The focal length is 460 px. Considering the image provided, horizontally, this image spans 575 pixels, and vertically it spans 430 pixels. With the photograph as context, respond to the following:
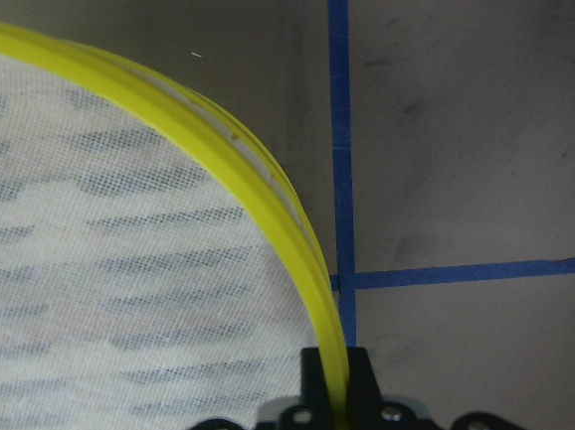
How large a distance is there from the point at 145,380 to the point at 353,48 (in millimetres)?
179

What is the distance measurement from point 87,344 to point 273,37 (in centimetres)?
16.2

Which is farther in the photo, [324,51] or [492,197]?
[492,197]

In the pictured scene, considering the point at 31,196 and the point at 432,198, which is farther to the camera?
the point at 432,198

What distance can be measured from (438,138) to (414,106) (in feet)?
0.07

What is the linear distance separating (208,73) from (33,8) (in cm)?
8.8

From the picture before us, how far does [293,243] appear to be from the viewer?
11.8 cm

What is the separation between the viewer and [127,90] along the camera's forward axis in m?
0.10

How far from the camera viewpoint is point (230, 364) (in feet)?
0.54

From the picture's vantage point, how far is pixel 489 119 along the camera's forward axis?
24.3cm

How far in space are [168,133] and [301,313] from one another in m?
0.08

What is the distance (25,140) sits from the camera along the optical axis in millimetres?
143

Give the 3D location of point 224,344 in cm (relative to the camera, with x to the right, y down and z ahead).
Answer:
(-2.2, 4.5, 16.3)

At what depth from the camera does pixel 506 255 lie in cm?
26.3

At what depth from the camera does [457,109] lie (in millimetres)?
241

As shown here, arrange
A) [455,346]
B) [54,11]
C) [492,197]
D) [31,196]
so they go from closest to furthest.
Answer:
[31,196]
[54,11]
[492,197]
[455,346]

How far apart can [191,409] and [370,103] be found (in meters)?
0.17

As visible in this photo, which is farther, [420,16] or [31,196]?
[420,16]

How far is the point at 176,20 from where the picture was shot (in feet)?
0.74

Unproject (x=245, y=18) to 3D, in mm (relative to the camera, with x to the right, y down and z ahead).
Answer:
(-21, -98, 226)

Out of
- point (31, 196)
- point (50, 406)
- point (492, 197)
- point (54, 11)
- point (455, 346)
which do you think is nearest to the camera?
point (31, 196)

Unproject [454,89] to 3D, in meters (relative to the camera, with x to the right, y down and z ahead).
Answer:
(0.088, -0.066, 0.238)

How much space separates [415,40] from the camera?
231mm
